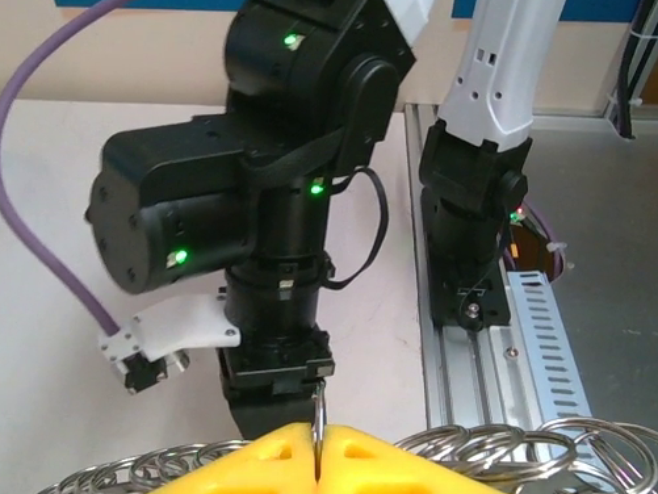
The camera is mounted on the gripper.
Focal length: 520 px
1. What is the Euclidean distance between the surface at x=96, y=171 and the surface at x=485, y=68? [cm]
around 48.2 centimeters
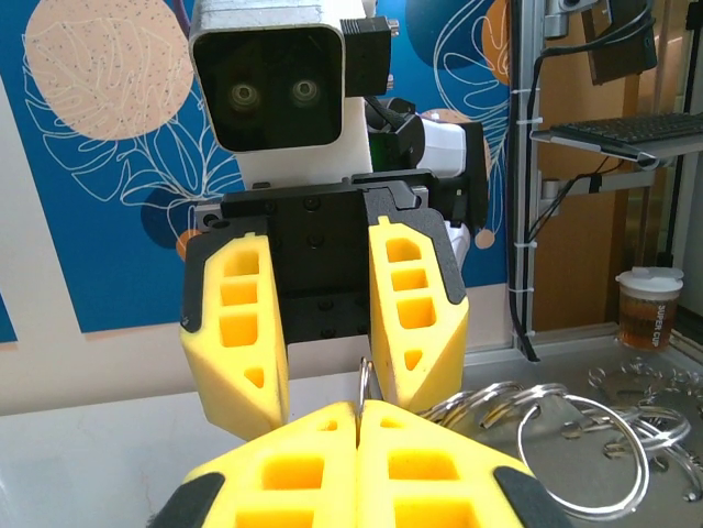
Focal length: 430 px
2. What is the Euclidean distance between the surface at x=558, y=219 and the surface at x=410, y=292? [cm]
around 91.7 centimeters
